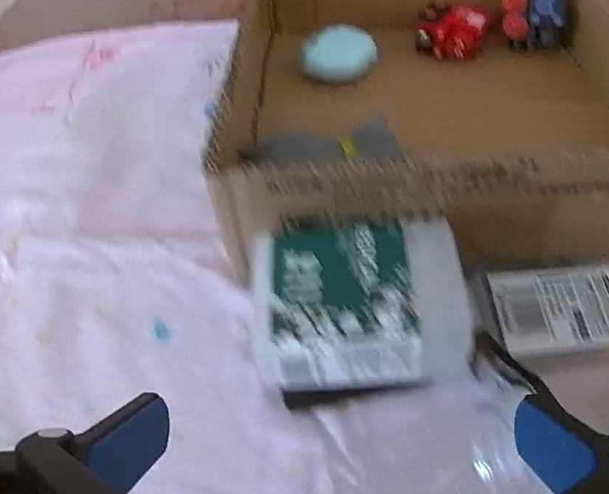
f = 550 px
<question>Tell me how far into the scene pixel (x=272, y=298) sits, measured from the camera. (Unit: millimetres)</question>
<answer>Close to 206mm.</answer>
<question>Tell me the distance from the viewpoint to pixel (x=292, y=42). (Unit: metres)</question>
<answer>I'd say 0.40m.</answer>
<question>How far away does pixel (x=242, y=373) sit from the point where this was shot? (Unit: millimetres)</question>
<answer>I'd say 242mm.</answer>
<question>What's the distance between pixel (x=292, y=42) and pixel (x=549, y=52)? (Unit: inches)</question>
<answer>Close to 8in.</answer>
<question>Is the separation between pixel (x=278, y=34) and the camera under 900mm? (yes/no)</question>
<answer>yes</answer>
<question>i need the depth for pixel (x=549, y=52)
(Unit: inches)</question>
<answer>The depth is 15in.</answer>
